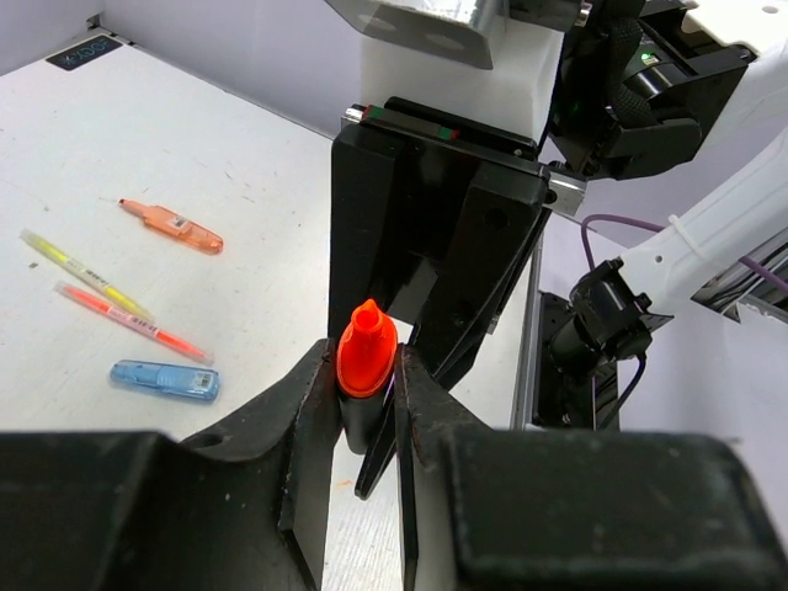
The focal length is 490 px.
Gripper fingertips — closer to the orange highlighter at <156, 218> or the orange cap at <367, 344>? the orange cap
Align with the yellow pen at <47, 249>: left or right? left
Let me know the depth of the yellow pen. Give it in inches. 17.5 in
